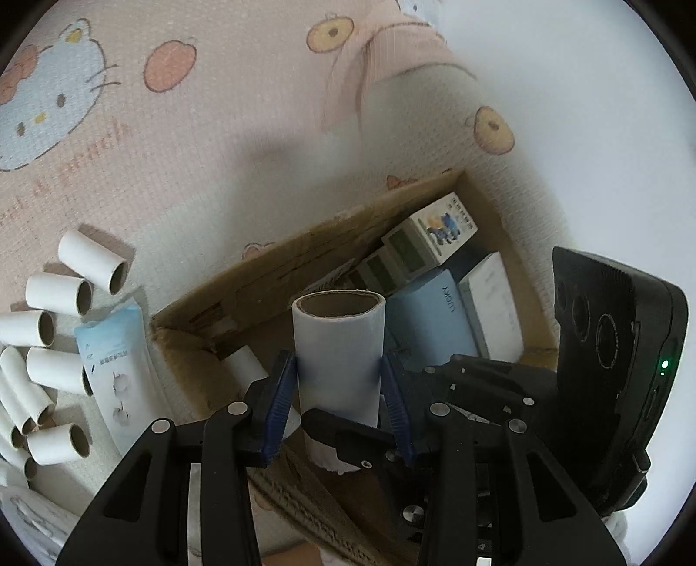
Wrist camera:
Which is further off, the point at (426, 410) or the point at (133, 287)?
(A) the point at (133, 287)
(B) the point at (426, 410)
(A)
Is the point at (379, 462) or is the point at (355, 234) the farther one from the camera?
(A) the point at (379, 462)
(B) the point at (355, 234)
(B)
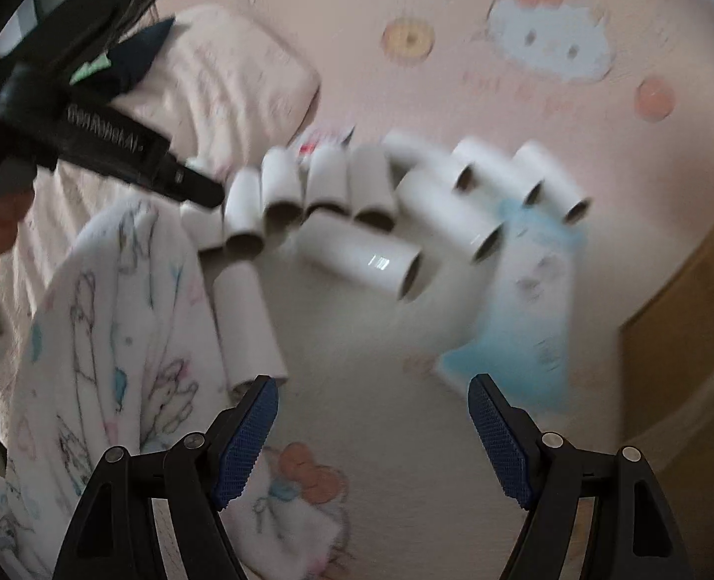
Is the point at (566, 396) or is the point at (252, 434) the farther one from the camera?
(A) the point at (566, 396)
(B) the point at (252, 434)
(A)
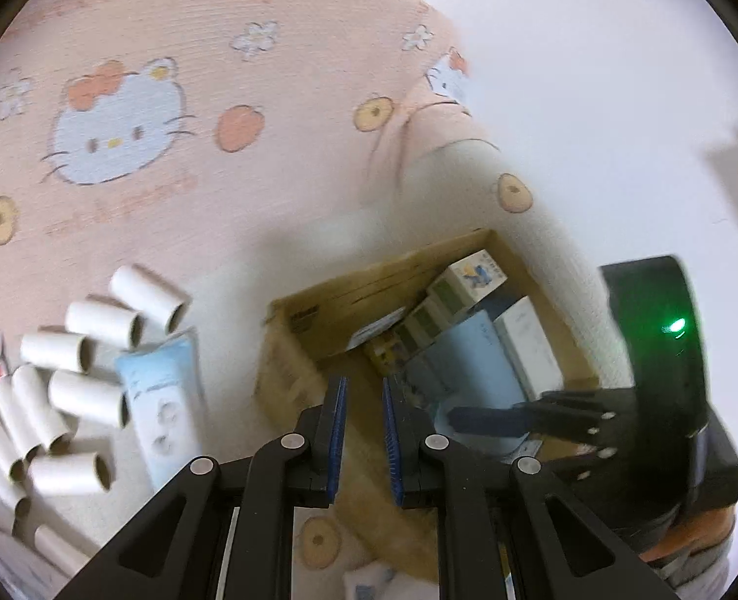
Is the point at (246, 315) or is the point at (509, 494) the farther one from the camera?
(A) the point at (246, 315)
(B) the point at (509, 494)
(A)
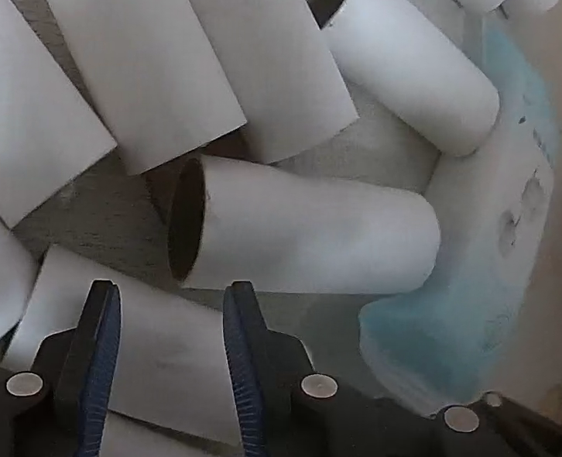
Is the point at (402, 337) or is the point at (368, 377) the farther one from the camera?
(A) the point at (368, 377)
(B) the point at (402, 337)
(A)
